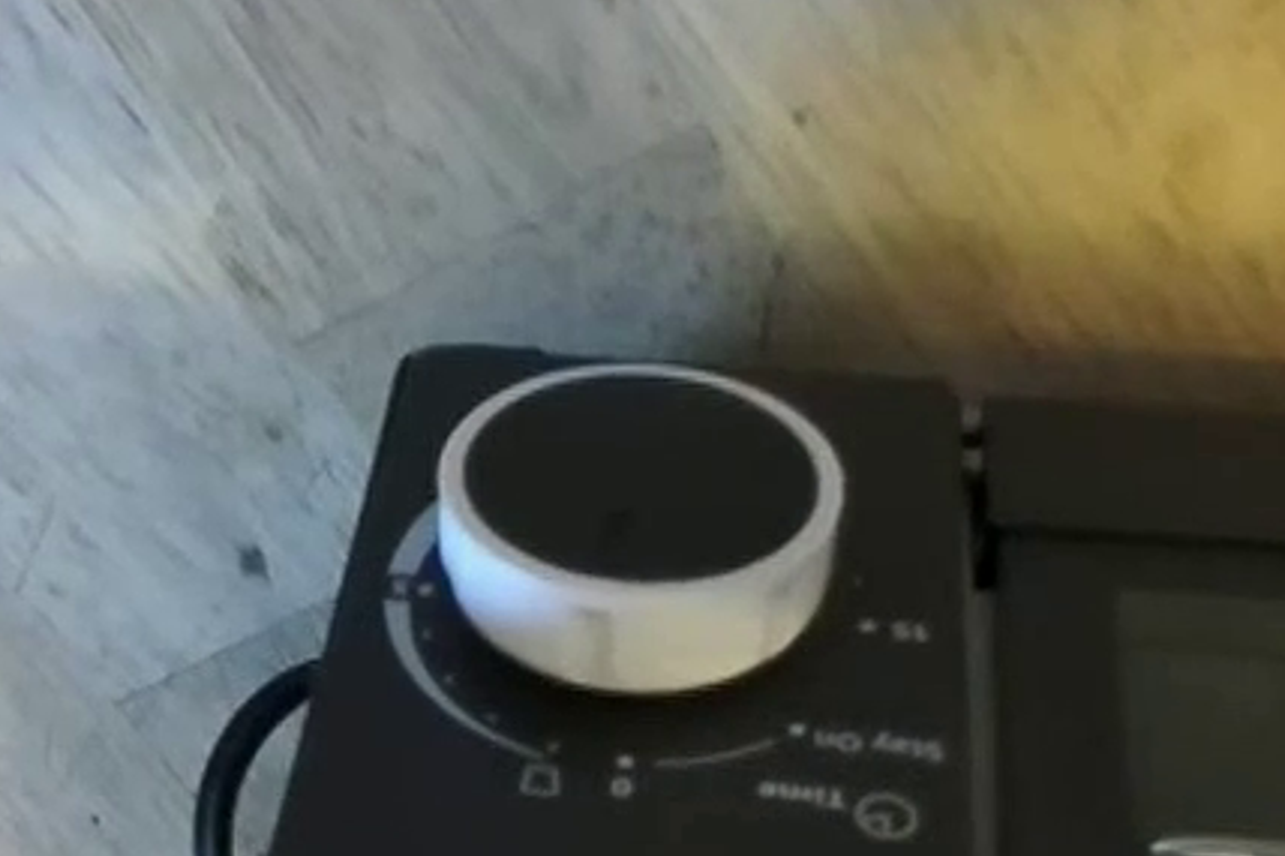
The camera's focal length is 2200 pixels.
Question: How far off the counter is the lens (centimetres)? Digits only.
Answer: 27.2

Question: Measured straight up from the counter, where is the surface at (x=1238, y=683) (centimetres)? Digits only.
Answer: 6.9

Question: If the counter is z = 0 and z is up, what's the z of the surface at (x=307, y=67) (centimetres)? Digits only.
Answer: 0.0

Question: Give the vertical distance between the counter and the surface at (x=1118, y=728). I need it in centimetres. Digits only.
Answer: 8.0

